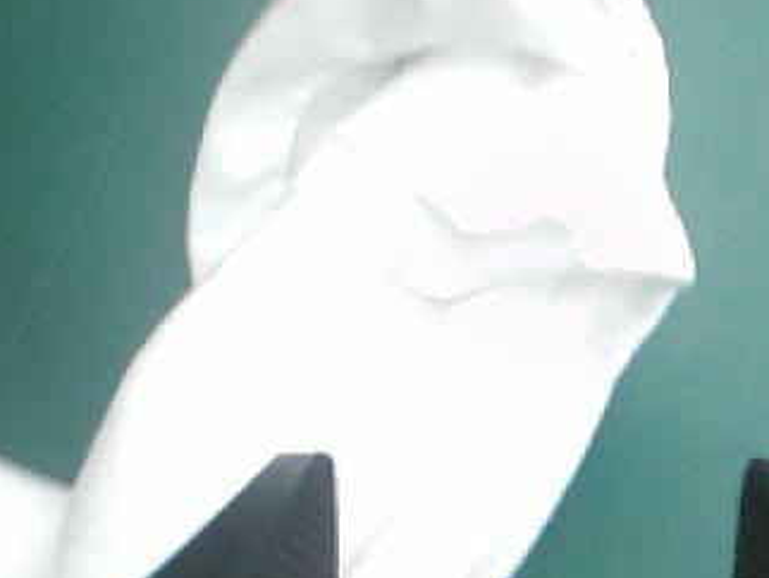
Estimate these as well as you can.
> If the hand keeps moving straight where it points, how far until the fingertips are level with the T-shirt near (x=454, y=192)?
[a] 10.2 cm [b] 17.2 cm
a
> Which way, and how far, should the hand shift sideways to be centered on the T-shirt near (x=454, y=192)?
1.5 cm to the left
